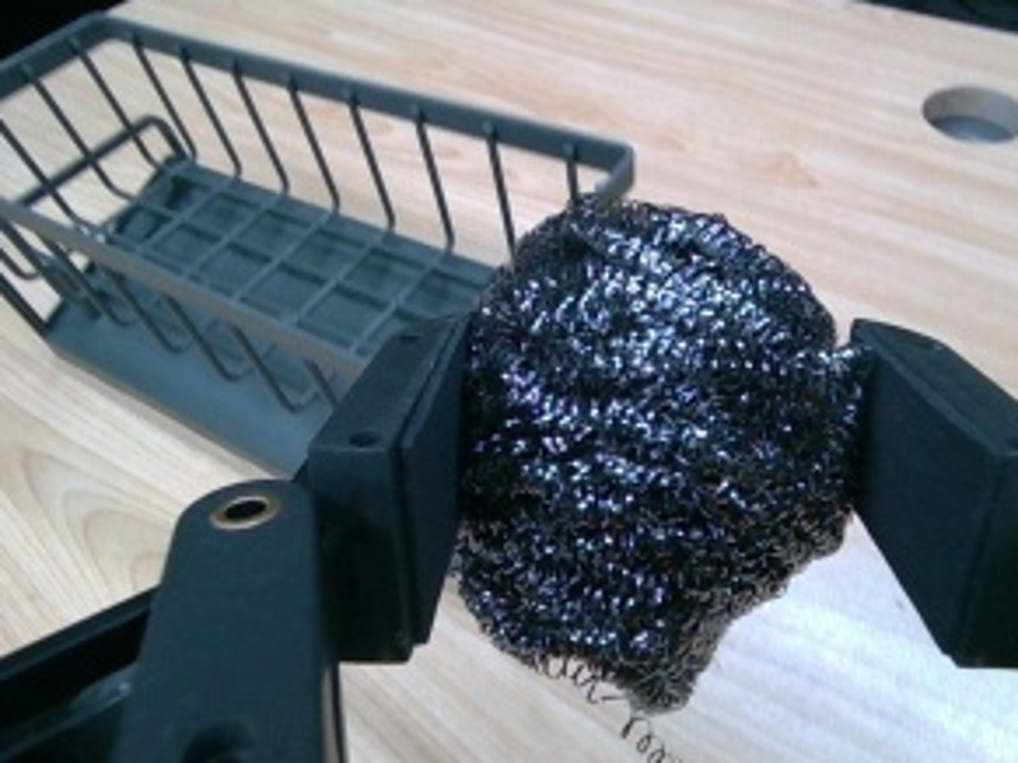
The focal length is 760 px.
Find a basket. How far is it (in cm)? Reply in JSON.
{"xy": [236, 208], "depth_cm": 30.5}
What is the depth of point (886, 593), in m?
0.22
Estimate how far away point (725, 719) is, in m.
0.20
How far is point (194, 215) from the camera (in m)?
0.30
